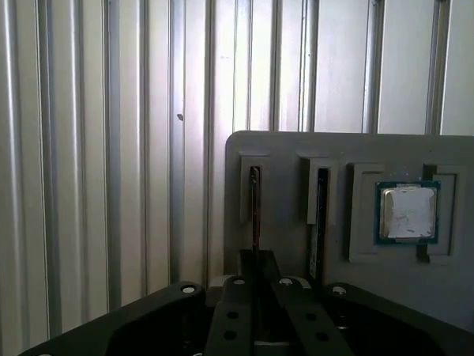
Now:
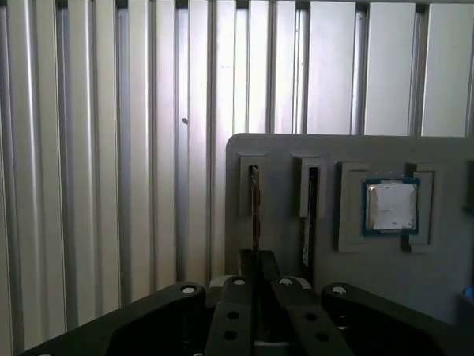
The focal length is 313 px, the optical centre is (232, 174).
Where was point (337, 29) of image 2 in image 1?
[349, 16]
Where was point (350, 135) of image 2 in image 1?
[362, 133]
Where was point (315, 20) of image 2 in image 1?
[325, 6]
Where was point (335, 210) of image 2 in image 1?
[345, 215]
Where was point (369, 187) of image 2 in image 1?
[384, 191]
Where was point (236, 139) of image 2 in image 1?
[237, 137]
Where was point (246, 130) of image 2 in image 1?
[248, 128]
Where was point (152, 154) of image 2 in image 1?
[144, 153]
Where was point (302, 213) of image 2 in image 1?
[310, 219]
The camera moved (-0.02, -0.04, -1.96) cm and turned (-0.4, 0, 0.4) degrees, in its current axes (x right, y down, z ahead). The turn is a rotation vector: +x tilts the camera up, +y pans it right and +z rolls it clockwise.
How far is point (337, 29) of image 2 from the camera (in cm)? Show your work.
In image 1: (349, 16)
Lens distortion: small
With the camera's turn undone = (349, 16) rotated by (0.4, 0, -0.4) degrees = (348, 12)
Shift in y = 12 − 29 = -17 px
Pixels from centre = 12 − 174 = -162 px
Depth = (focal length × move down − pixels from centre × move ahead) ÷ shift = (313 × (-0.04) − (-162) × (-1.96)) ÷ (-17) = (-12.52 − 317.52) ÷ (-17) = -330.04 ÷ (-17) = 19.4 cm
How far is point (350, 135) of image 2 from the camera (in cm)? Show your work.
In image 1: (362, 133)
Lens distortion: small
With the camera's turn undone = (362, 133) rotated by (0.4, 0, -0.4) degrees = (362, 130)
Shift in x = 362 − 350 = 12 px
Pixels from centre = 362 − 232 = 130 px
Depth = (focal length × move right − pixels from centre × move ahead) ÷ shift = (313 × (-0.02) − 130 × (-1.96)) ÷ 12 = (-6.26 − (-254.8)) ÷ 12 = 248.54 ÷ 12 = 20.7 cm
